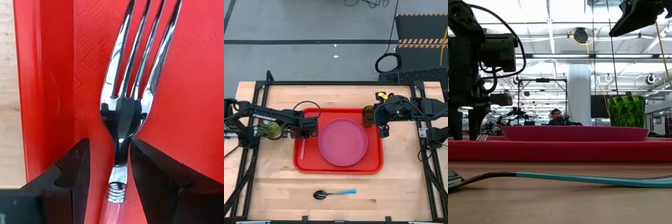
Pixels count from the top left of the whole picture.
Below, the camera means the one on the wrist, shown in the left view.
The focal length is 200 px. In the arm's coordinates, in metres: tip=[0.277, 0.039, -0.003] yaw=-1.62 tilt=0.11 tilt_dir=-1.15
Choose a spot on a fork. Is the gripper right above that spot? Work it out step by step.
Fork: pixel (128, 114)
Going straight down, the gripper lands at: (107, 145)
Error right in the image ≈ 0.009 m
Error up in the image ≈ 0.020 m
Image right, in the arm's axes = (cos(yaw), sin(yaw)) = (cos(-1.62), sin(-1.62)) = (-0.049, -0.999)
Image up, in the arm's axes = (-sin(yaw), cos(yaw)) = (0.999, -0.049)
Move = error right × image right + error up × image up = 0.009 × (-0.049, -0.999) + 0.020 × (0.999, -0.049) = (0.020, -0.010) m
Goal = tip + move = (0.277, 0.039) + (0.020, -0.010) = (0.297, 0.029) m
Distance to move = √(0.020² + (-0.010)²) = 0.022 m
Lined up (within 0.02 m)? 0.022 ≥ 0.02, so no
